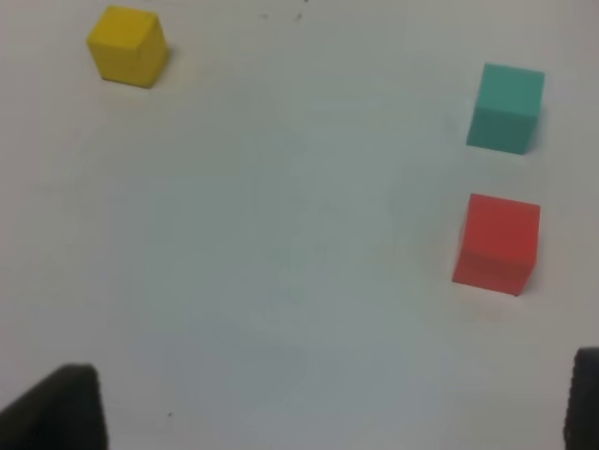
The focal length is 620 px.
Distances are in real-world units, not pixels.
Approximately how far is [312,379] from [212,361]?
0.185ft

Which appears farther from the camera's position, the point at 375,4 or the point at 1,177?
the point at 375,4

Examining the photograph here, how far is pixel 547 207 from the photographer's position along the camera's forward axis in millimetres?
401

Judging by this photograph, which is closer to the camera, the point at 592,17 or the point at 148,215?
the point at 148,215

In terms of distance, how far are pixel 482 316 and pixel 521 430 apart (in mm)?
66

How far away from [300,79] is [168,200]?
143 mm

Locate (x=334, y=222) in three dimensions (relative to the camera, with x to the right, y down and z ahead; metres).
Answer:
(0.022, -0.002, 0.401)

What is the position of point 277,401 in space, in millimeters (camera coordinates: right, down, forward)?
(-12, 94, 334)

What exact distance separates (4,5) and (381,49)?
0.325 m

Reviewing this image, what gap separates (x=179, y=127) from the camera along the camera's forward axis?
45.5cm

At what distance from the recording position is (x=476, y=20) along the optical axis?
0.511 metres

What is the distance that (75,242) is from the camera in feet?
1.312

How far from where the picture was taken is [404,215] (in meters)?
0.402

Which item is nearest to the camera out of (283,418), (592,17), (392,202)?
(283,418)

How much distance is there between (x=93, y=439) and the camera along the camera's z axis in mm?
113

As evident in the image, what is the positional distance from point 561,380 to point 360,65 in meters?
0.272

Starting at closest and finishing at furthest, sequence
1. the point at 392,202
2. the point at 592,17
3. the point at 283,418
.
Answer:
the point at 283,418
the point at 392,202
the point at 592,17

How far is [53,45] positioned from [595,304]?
44.1cm

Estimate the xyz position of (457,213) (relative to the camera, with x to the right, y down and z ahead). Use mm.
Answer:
(101, -8, 402)

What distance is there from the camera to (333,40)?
504 mm

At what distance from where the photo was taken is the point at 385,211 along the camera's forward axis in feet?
1.327

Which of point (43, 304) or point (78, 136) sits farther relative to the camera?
point (78, 136)

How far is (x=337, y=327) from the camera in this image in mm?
358
